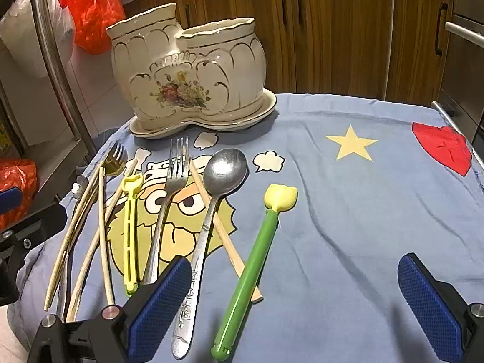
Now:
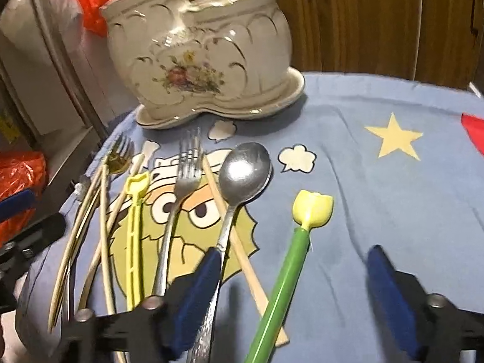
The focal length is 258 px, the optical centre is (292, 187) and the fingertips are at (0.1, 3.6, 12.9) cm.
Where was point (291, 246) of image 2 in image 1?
[262, 225]
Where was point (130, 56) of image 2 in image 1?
[132, 72]
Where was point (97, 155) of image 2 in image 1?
[92, 161]
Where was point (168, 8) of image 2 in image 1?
[165, 33]
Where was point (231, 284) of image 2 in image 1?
[214, 256]
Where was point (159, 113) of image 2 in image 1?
[152, 124]
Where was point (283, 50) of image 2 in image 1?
[259, 74]
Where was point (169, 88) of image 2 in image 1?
[163, 102]
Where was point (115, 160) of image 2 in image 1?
[110, 163]
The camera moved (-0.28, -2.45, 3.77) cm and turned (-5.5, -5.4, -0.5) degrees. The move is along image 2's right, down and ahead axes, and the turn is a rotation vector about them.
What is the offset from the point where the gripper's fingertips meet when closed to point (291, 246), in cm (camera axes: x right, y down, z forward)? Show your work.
Same point in image 1: (262, 225)
Lens distortion: small
Without the rotation = (262, 225) rotated by (5.5, 5.4, 0.5) degrees = (286, 200)
Disparity in y = 200 - 246 = -46 px
Pixels from centre = 200 - 187 = 13 px
Depth = (focal length * move down - pixels from centre * move ahead) / disparity = (258 * (-2.45) - 13 * 3.77) / (-46) = (-632.1 - 49.01) / (-46) = -681.11 / (-46) = 14.8 cm
Right of the camera = (x - centre x) * depth / focal length = (291 - 292) * 14.8 / 258 = -0.1 cm
Down from the camera = (y - centre y) * depth / focal length = (246 - 187) * 14.8 / 258 = 3.4 cm
Offset = (right, down, depth) - fingertips = (-0.1, 3.4, 14.8) - (0.1, 3.6, 12.9) = (-0.2, -0.2, 1.9) cm
Is that point where the fingertips would close? no
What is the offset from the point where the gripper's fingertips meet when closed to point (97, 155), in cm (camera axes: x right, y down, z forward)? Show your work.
Same point in image 1: (92, 161)
Lens distortion: too large to triangulate
Depth ≈ 23.4 cm
Right of the camera ≈ -22.5 cm
Down from the camera ≈ -3.7 cm
Offset = (right, down, depth) - fingertips = (-22.5, -3.7, 23.4) - (0.1, 3.6, 12.9) = (-22.6, -7.3, 10.5) cm
Is that point where the fingertips would close? no
